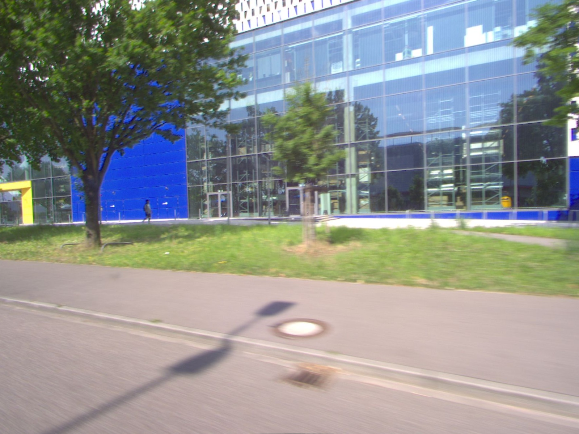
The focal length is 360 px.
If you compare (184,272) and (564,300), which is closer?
(564,300)

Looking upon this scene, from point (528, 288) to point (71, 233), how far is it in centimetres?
2067

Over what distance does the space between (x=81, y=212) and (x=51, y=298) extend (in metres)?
38.5

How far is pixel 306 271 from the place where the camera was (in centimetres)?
784

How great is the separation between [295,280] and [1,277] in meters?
7.36

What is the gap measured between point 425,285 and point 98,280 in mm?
7010

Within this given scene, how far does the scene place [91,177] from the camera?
49.3 ft

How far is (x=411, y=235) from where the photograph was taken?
11351 millimetres

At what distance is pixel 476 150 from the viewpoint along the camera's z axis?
75.6 ft

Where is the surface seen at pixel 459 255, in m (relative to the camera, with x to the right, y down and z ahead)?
(4.23, 0.91, 8.75)

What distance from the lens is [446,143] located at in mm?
23824

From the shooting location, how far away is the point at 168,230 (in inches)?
715

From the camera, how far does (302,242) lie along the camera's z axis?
11.2m

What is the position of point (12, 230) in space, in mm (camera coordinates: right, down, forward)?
(-17828, 848, 23081)

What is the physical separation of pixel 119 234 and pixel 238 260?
36.6 ft

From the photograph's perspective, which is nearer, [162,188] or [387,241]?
[387,241]

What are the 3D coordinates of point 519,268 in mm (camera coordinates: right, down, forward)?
(4714, 1018, 7223)

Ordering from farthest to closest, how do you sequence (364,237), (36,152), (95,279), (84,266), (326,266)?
1. (36,152)
2. (364,237)
3. (84,266)
4. (95,279)
5. (326,266)

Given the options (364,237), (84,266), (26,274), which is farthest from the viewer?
(364,237)

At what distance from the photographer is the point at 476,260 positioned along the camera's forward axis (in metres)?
7.90

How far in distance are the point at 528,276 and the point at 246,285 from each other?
16.7 feet

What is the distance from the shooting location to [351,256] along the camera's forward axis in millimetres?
9038

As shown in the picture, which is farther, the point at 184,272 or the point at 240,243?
the point at 240,243
